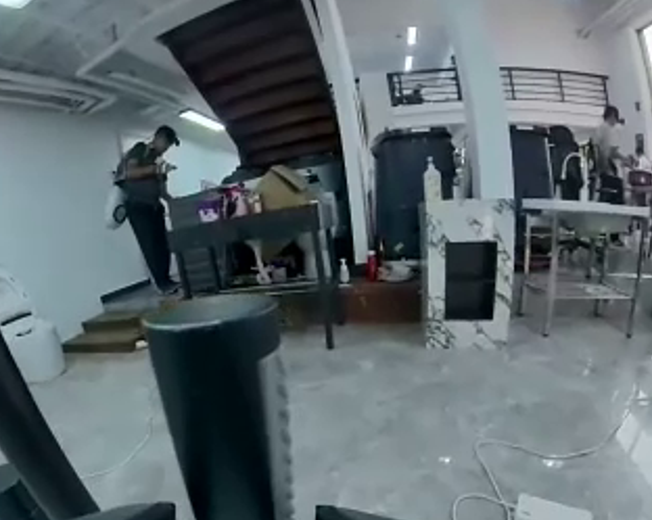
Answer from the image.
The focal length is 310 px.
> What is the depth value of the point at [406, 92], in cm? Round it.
Depth: 769 cm.
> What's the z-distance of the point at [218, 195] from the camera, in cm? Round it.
The camera is 240 cm from the point at [218, 195].
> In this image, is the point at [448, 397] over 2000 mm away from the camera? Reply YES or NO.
NO.
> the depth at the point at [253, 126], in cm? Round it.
Estimated at 380 cm.
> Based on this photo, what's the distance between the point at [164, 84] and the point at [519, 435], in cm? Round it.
Looks like 456 cm.
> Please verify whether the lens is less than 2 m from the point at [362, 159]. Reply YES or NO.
NO.
